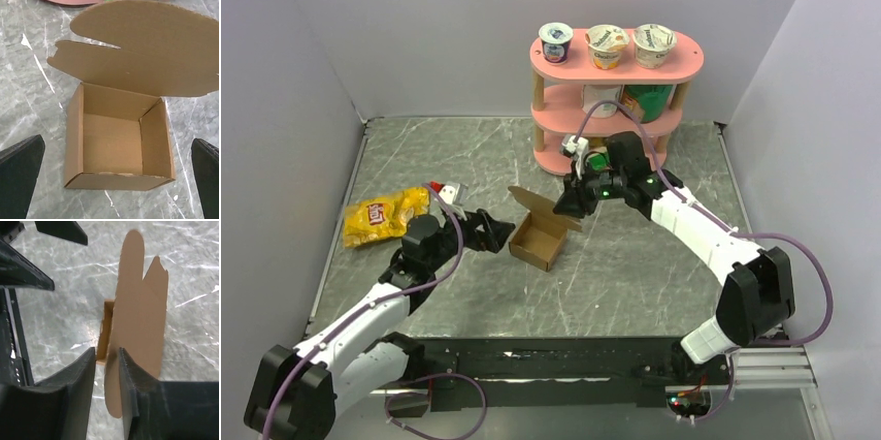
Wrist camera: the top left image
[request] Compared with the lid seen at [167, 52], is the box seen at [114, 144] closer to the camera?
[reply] nope
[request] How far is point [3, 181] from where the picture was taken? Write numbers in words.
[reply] one hundred seven millimetres
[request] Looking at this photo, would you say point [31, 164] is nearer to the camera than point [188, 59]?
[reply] yep
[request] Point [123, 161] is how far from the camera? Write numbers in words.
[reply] three hundred forty millimetres
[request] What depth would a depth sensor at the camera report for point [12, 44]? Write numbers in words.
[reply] three hundred fifty-eight millimetres
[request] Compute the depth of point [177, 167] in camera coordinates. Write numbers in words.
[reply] three hundred sixty-seven millimetres
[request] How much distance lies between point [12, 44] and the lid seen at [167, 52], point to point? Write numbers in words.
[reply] two hundred thirty-seven millimetres
